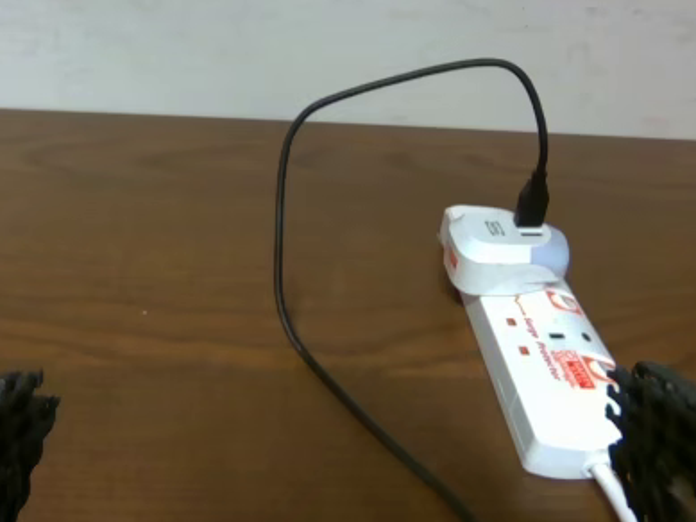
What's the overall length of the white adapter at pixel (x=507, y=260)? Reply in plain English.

Looks like 157 millimetres.

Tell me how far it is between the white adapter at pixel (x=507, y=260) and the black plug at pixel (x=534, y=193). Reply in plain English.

It comes to 46 millimetres.

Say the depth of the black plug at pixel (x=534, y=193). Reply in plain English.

Around 349 millimetres.

